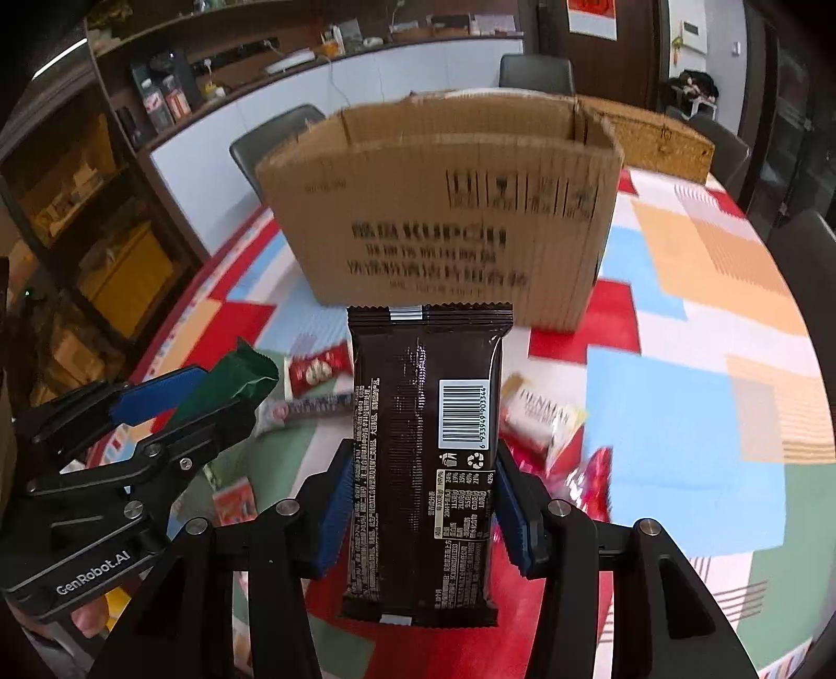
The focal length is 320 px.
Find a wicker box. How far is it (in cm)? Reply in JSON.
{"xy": [657, 142], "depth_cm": 33.5}
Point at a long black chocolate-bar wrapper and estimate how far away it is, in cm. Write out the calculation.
Position in the image: (428, 366)
Edge pixels: (354, 463), (495, 466)
Size in pixels = √((495 - 354)² + (466 - 463)²) = 141 px
Actual size ≈ 4.5 cm
Distance = focal length · actual size / size in pixels = 320 · 4.5 / 141 = 10.2 cm
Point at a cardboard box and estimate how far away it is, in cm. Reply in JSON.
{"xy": [480, 196], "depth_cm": 15.8}
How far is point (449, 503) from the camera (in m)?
0.095
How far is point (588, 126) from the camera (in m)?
0.171
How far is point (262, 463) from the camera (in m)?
0.219
